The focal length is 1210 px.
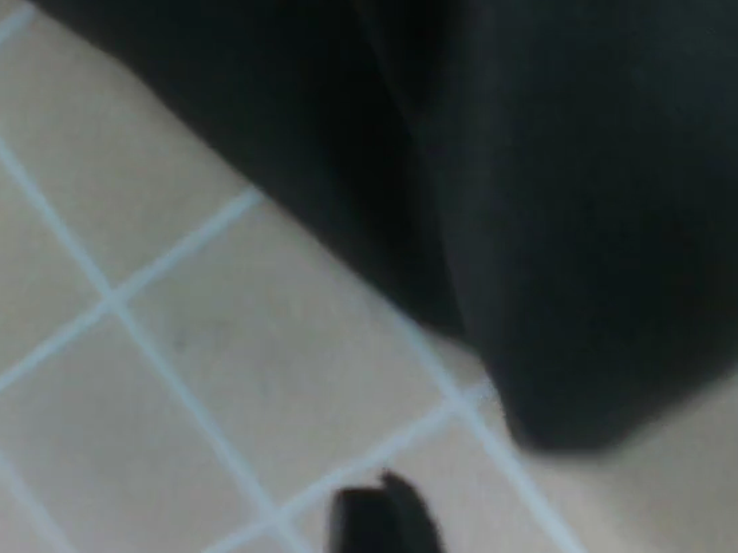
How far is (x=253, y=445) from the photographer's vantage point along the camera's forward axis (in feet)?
0.595

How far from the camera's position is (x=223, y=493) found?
18.4cm

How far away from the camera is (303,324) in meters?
0.176

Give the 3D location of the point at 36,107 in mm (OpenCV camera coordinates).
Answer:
(-48, -25, 171)

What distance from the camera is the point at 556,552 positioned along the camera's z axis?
7.09 inches

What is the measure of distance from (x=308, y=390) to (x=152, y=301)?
26 mm

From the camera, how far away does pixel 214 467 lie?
0.600 feet

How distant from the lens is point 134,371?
18.0cm

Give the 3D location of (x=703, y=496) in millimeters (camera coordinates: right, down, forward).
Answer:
(45, 30, 175)

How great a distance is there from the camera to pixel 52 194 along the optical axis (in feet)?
0.570

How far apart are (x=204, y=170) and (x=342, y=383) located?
0.037 m

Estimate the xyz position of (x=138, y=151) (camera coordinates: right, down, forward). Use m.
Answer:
(-0.033, -0.018, 0.172)

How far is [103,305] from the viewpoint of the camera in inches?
6.98

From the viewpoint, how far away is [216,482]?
0.184m
